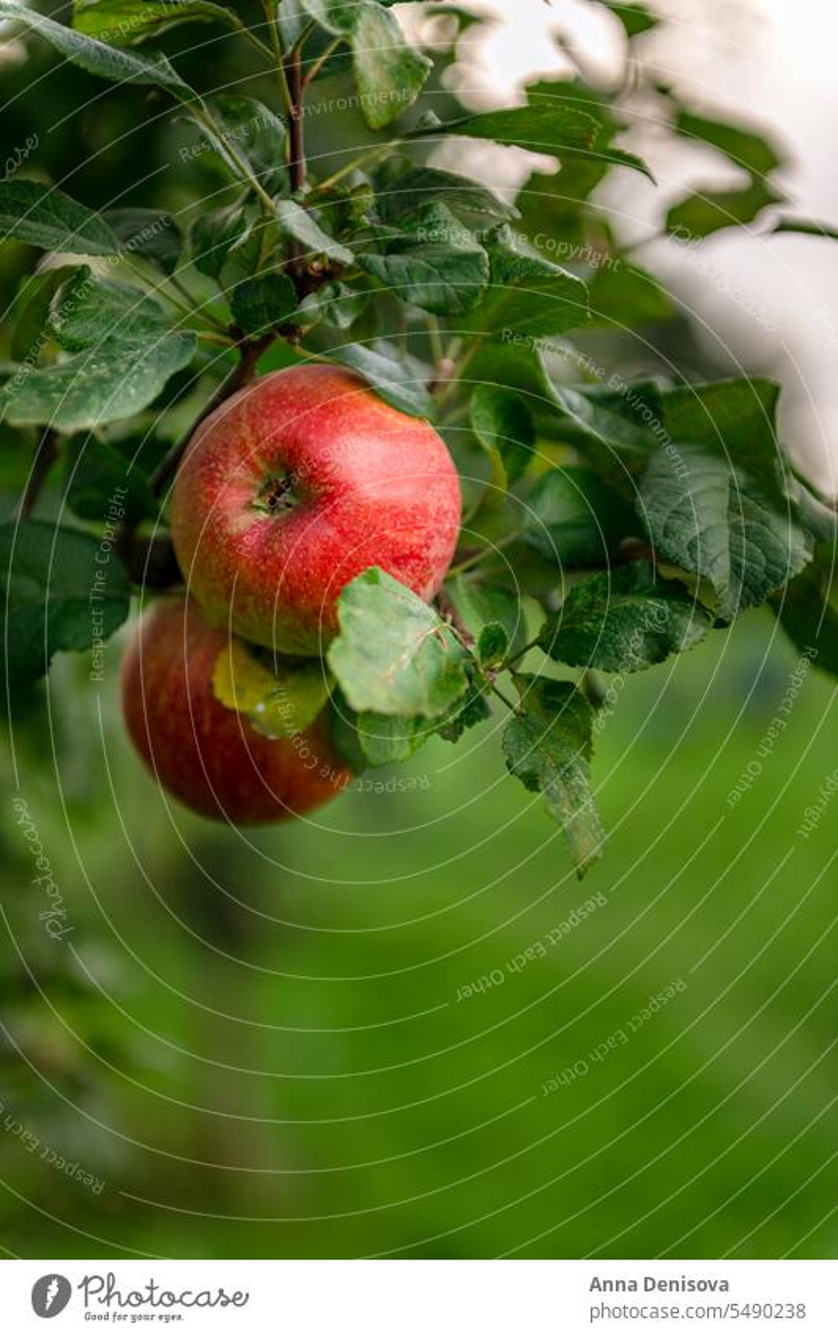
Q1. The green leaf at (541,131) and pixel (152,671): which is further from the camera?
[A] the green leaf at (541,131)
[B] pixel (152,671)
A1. B

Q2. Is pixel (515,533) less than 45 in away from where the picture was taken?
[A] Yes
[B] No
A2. A

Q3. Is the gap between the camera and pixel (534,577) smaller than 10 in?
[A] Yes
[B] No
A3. B

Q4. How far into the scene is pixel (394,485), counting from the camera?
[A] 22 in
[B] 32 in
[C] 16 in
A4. A

